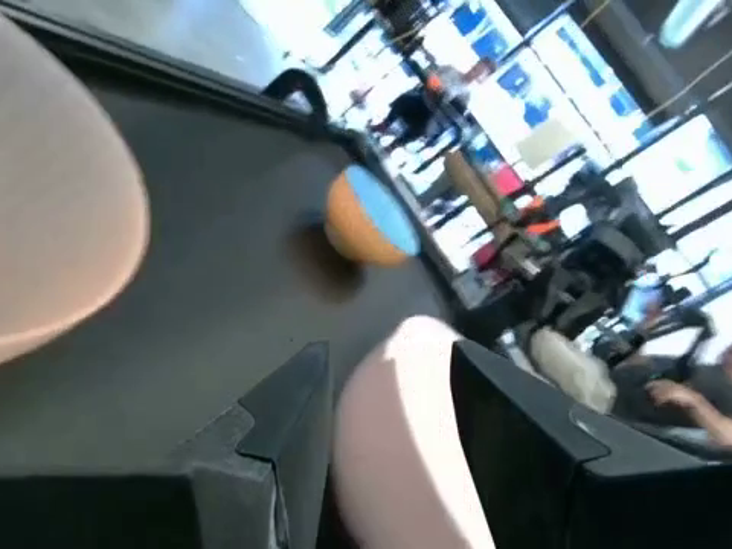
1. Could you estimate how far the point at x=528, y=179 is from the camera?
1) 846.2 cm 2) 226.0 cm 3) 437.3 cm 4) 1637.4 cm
2)
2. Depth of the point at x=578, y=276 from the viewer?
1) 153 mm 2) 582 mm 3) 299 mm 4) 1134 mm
2)
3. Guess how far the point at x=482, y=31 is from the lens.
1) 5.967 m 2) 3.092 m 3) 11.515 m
2)
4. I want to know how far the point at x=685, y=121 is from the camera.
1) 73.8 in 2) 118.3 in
2)
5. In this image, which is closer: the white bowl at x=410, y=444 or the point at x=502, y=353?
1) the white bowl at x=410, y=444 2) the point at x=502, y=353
1)
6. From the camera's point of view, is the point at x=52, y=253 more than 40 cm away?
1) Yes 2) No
2)
